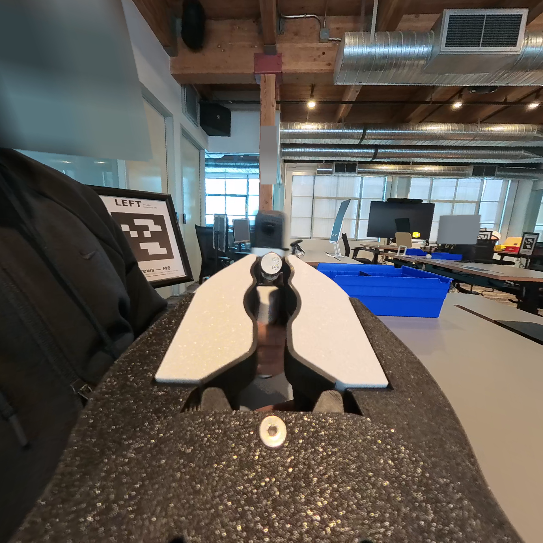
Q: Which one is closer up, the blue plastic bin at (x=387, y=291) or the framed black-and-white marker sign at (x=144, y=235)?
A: the blue plastic bin
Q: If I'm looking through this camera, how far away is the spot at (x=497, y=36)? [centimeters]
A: roughly 196.3 centimeters
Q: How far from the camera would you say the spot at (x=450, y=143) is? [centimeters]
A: roughly 446.1 centimeters
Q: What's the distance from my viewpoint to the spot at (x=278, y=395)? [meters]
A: roughly 0.283 meters
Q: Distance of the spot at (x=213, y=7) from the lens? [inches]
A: roughly 100.7 inches
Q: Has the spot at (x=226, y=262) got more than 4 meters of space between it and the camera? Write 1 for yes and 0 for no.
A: 0
